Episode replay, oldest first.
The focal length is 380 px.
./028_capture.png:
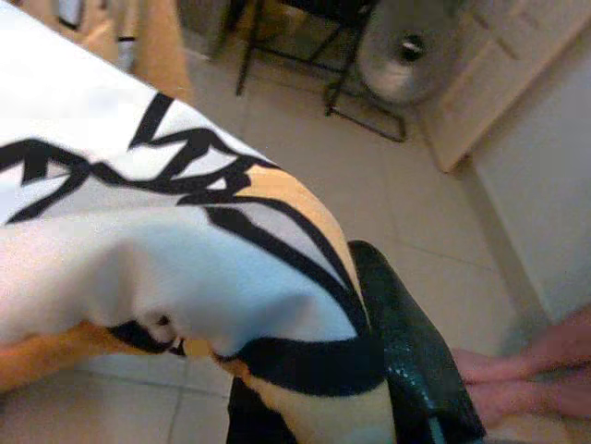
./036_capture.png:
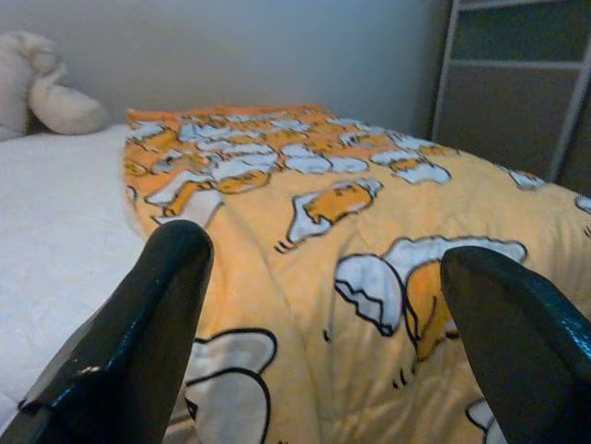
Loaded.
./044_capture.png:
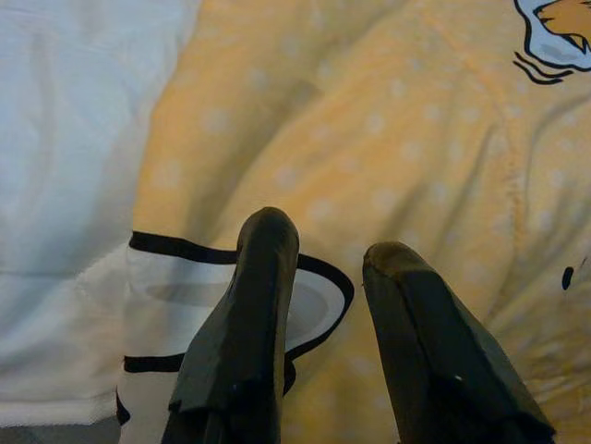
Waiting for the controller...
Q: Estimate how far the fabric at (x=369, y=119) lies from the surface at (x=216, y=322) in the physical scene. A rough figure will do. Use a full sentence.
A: The segment joining the surface at (x=216, y=322) and the fabric at (x=369, y=119) has a length of 135 millimetres.
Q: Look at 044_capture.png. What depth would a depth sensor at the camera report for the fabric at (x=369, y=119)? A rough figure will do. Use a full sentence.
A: Along the camera's viewing axis, the fabric at (x=369, y=119) is 173 millimetres out.
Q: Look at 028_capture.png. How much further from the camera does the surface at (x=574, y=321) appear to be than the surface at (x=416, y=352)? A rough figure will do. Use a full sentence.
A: The range offset of the surface at (x=574, y=321) beyond the surface at (x=416, y=352) is 772 millimetres.
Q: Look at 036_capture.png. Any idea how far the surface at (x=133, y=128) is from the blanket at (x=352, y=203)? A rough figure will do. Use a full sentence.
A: Measured point to point, the surface at (x=133, y=128) and the blanket at (x=352, y=203) are 928 millimetres apart.
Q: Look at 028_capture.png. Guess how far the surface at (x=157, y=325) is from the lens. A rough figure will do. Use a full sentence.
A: The distance between the lens and the surface at (x=157, y=325) is 65 millimetres.
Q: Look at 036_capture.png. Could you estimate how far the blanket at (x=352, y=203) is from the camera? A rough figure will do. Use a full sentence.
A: The blanket at (x=352, y=203) lies at roughly 654 millimetres from the camera.
